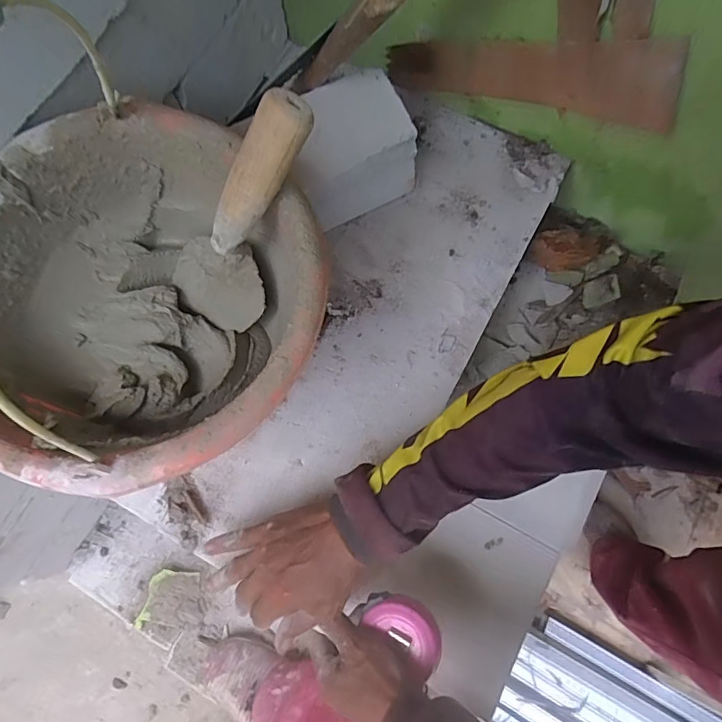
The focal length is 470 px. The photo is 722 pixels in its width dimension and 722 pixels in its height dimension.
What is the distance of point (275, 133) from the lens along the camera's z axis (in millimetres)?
293

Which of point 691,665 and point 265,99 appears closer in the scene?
point 265,99

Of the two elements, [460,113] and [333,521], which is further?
[460,113]

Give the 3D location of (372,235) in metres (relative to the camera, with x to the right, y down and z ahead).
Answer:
(0.013, -0.145, 0.546)

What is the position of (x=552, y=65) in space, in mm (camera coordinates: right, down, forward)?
(189, -292, 465)

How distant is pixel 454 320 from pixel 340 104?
0.824 feet

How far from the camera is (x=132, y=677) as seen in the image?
1.225m

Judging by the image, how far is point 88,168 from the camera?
0.386 m

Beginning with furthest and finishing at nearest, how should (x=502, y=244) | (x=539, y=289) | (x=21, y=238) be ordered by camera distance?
(x=539, y=289), (x=502, y=244), (x=21, y=238)

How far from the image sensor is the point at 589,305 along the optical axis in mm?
613

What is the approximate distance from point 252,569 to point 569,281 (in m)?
0.524

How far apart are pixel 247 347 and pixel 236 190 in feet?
0.530

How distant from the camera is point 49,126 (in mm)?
354

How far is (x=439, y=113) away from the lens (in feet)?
1.903

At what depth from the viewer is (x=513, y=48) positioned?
0.474 m

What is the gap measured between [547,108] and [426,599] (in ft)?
1.904

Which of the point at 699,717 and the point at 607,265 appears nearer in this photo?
the point at 607,265

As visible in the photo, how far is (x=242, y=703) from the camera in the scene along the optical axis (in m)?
0.653

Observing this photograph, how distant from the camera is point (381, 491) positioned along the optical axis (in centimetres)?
38.7

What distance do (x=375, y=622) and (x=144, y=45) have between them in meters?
0.566

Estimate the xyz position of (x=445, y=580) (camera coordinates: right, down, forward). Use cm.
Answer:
(10.2, 26.5, 57.1)

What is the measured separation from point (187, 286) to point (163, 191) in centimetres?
8.5

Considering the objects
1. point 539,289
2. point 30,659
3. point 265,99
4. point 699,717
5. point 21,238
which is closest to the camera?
point 265,99
